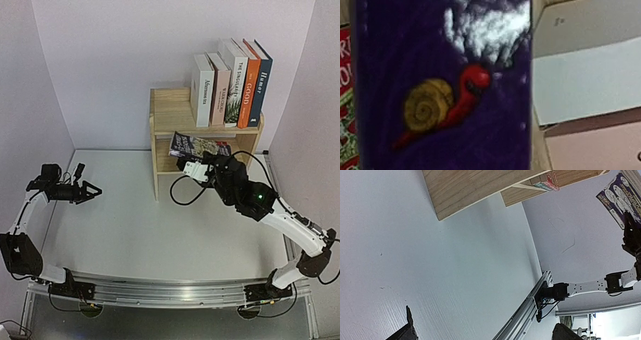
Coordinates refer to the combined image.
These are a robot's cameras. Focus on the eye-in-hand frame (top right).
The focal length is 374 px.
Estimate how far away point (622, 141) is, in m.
0.212
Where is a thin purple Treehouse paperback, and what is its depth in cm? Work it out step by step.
Location: (442, 66)
Edge pixels: (352, 56), (530, 56)
Size in the image = 530 - 352 = 178 px
Actual size ≈ 2.6 cm
Depth = focal length · actual size / size in the image = 374 · 2.6 / 178 = 5.5 cm
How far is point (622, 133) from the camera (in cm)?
21.0
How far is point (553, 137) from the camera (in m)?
0.224
